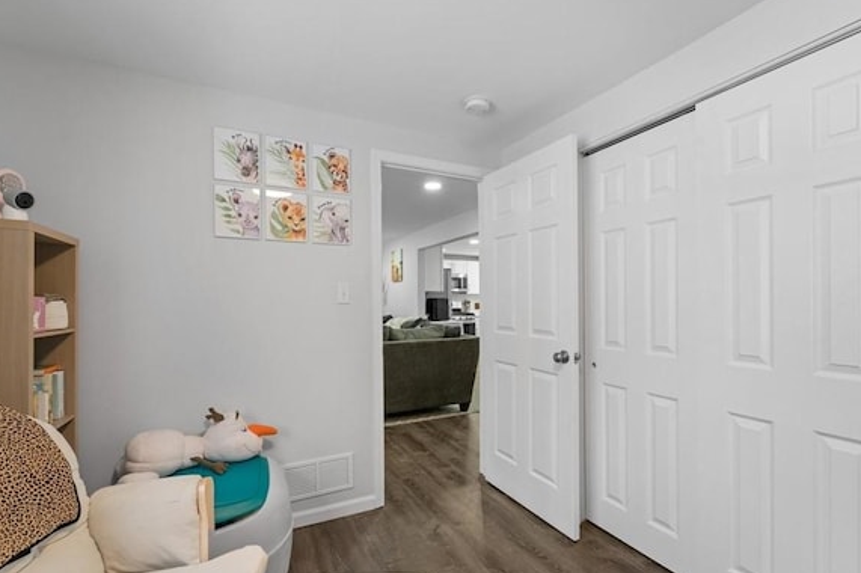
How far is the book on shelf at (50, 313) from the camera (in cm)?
157.0
